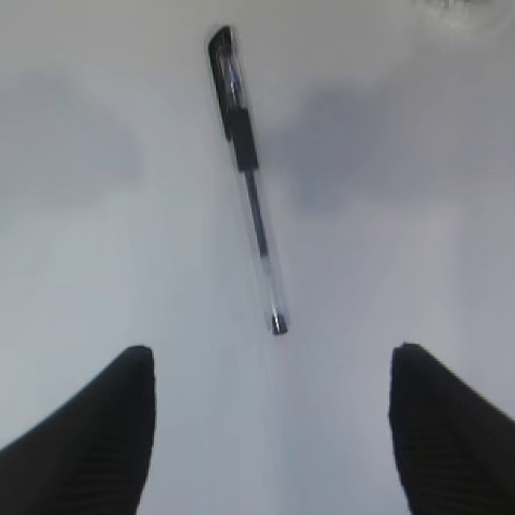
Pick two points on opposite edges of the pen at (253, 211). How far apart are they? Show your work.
Real span ≈ 15.3 cm
Endpoints: (219, 31), (277, 334)
Span in pixels = sqrt((277 - 219)^2 + (334 - 31)^2) = 309 px
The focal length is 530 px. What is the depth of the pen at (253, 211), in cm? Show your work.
Depth = focal length * real span / span in pixels = 530 * 15.3 / 309 = 26.2 cm
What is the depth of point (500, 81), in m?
0.288
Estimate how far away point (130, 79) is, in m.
0.261
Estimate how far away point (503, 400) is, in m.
0.299
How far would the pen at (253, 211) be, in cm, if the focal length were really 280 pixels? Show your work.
Depth = focal length * real span / span in pixels = 280 * 15.3 / 309 = 13.9 cm
